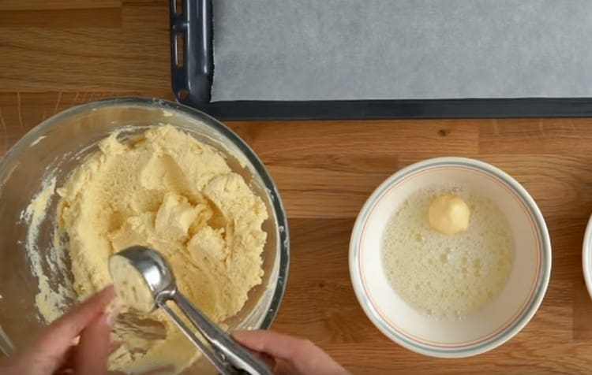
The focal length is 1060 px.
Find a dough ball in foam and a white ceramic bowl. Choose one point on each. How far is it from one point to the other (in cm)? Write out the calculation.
Dough ball in foam: pixel (449, 214), depth ≈ 79.0 cm
White ceramic bowl: pixel (496, 309), depth ≈ 80.0 cm
Difference in the image plane ≈ 8.1 cm
Depth difference = 80.0 - 79.0 = 1.0 cm
Total distance = sqrt(difference in the image plane^2 + depth difference^2) = sqrt(8.1^2 + 1.0^2) = 8.2 cm
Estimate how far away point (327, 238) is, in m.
0.816
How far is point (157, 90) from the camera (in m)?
0.828
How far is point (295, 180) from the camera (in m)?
0.820
